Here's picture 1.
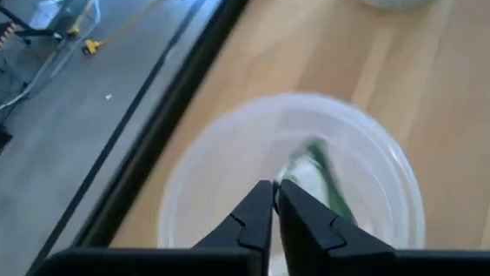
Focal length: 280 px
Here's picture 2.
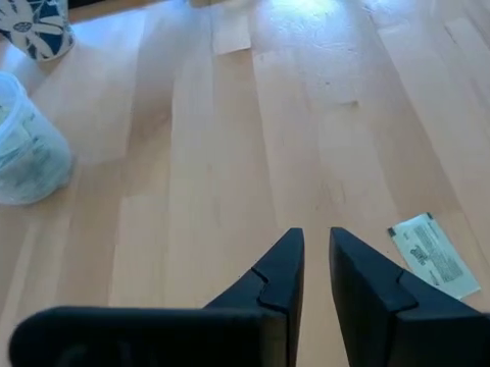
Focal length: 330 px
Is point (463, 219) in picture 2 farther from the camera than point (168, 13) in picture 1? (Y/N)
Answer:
N
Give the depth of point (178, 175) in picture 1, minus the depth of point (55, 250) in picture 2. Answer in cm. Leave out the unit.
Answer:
-17.2
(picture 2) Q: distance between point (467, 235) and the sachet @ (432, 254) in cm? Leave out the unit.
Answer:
3.0
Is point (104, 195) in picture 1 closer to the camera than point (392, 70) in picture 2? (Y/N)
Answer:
Y
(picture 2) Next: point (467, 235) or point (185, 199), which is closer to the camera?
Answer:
point (467, 235)
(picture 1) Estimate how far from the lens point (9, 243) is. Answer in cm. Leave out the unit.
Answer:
159.9
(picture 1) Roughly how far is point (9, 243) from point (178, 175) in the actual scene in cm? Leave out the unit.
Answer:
206.5
